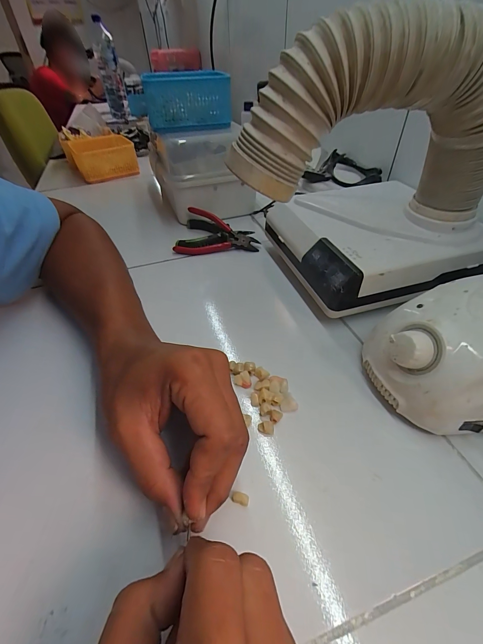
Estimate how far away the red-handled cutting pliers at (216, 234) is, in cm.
46.3
